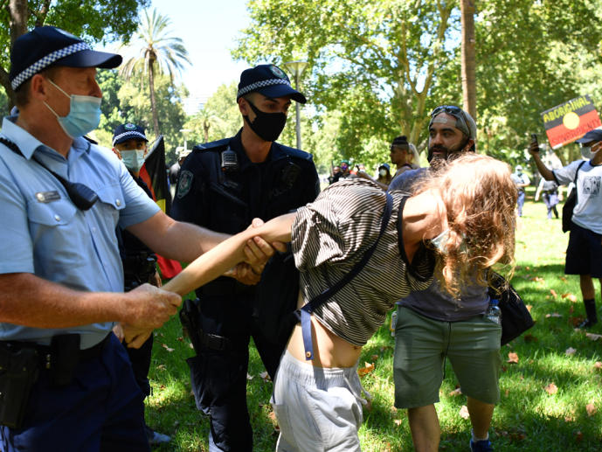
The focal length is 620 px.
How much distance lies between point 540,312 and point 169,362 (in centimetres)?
472

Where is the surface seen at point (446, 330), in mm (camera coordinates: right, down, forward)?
(868, 625, 3743)

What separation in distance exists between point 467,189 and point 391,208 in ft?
0.98

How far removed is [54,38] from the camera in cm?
219

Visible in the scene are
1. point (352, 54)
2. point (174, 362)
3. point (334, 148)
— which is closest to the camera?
point (174, 362)

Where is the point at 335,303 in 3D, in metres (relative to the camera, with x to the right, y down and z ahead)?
(0.14, 0.32, 2.57)

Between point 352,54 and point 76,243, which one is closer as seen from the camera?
point 76,243

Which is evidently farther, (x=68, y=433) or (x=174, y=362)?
(x=174, y=362)

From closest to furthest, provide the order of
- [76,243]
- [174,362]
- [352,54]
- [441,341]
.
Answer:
[76,243] → [441,341] → [174,362] → [352,54]

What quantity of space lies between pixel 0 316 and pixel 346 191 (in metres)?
1.37

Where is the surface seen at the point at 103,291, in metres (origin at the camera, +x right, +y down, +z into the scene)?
(-0.73, 0.24, 2.27)

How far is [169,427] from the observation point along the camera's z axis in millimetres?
4650

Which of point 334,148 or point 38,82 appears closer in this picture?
point 38,82

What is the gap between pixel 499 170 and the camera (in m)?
2.52

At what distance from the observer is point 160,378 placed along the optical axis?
5576 millimetres

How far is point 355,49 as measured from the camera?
26352mm

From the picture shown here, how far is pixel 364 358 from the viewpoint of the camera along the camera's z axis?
6.09m

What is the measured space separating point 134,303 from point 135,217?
691 mm

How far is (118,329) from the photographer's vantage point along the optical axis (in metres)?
2.82

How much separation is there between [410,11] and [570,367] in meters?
20.2

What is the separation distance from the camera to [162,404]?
16.6 feet

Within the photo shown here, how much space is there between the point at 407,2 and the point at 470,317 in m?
19.6

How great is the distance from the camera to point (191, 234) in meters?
2.88
